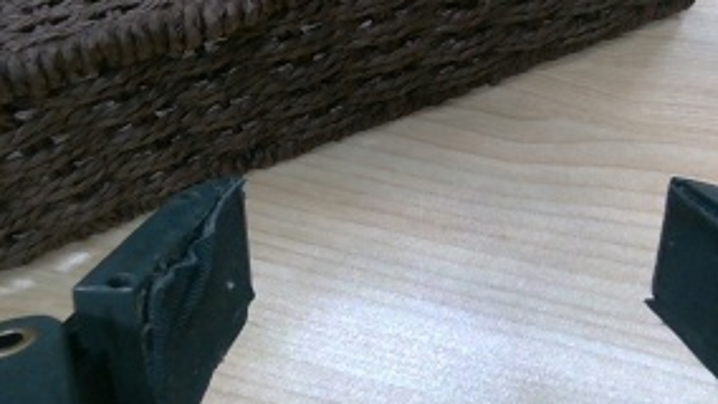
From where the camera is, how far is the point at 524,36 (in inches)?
7.14

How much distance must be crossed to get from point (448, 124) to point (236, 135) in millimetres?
72

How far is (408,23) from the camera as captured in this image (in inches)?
6.23

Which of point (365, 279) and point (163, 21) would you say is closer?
point (163, 21)

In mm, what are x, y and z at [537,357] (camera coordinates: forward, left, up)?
(149, -49, -42)

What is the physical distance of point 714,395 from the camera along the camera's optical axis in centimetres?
13.8

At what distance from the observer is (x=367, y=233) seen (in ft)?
0.569

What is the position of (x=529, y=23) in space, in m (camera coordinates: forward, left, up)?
(0.178, -0.058, 0.060)

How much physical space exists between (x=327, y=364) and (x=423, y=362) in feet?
0.086

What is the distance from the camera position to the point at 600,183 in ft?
0.568

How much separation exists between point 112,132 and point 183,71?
26mm

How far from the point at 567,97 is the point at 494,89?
27mm

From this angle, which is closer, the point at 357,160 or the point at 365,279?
the point at 365,279

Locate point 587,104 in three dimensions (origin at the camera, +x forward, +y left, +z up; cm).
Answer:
(18.9, -8.2, 3.5)

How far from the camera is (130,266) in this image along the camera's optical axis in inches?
2.77

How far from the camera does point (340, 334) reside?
0.158m

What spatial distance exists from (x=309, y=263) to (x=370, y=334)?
0.095ft

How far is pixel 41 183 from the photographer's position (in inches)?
6.05

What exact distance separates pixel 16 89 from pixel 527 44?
0.149 meters

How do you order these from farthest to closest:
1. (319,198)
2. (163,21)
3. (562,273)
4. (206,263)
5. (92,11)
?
1. (92,11)
2. (319,198)
3. (562,273)
4. (163,21)
5. (206,263)

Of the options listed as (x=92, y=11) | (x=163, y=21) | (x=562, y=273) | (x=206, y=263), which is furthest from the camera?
(x=92, y=11)

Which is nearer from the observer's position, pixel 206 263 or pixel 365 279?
pixel 206 263

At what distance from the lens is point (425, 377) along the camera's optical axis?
150 millimetres
